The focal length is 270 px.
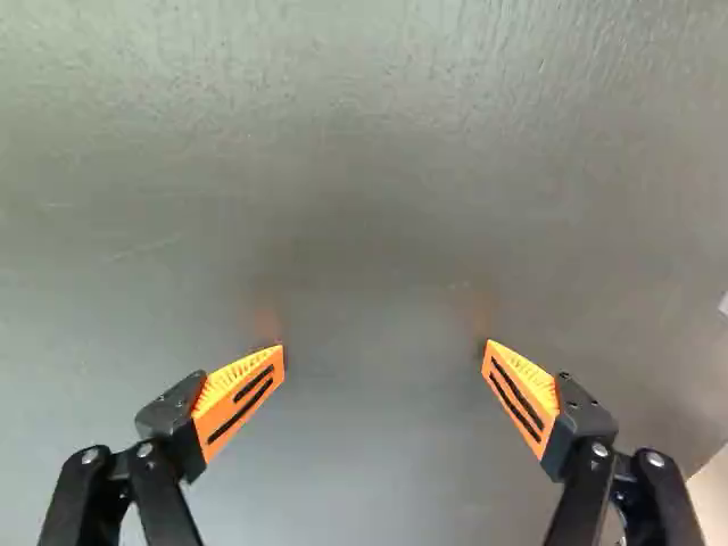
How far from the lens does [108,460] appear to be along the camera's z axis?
0.094 m

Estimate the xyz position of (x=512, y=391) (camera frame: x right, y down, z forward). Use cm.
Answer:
(7.4, 5.7, 14.4)

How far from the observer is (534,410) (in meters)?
0.125

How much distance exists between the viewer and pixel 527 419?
13.2 cm

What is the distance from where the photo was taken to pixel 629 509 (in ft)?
0.313

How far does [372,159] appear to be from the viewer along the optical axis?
0.483 ft

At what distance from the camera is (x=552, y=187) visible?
151 mm

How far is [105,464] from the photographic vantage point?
0.092 meters

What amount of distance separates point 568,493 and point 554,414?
0.101 ft

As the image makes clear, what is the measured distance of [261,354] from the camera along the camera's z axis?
0.161 metres

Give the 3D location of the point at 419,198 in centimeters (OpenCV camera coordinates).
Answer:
(2.5, -4.8, 15.1)

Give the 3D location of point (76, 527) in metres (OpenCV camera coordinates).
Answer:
(-0.085, 0.070, 0.072)

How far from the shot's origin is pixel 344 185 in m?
0.151
